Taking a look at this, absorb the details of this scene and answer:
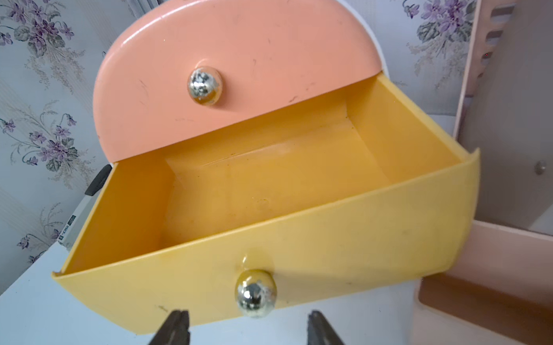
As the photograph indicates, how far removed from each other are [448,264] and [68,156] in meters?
0.606

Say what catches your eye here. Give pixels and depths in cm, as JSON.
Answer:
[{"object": "open yellow drawer", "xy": [330, 250], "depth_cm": 13.8}]

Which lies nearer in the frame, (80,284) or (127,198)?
(80,284)

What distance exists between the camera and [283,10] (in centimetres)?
16.0

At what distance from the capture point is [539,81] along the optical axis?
0.214 metres

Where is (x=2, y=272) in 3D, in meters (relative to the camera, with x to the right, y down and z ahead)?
(-0.496, 0.170, 0.413)

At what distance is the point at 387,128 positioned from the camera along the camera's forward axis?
0.187m

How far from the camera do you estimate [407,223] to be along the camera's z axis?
0.441 feet

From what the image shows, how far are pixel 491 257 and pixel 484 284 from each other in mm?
35

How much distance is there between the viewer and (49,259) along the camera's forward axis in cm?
40.9

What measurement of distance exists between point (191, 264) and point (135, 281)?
0.035m

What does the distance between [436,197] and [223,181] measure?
0.175 metres

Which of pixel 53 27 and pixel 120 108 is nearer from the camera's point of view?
pixel 120 108

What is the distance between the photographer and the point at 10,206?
0.411 m

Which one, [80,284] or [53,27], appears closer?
[80,284]

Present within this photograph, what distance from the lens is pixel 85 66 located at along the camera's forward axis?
48.2 cm

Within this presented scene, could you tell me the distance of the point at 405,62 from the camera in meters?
0.440

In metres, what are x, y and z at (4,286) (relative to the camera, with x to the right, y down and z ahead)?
(-0.497, 0.195, 0.418)
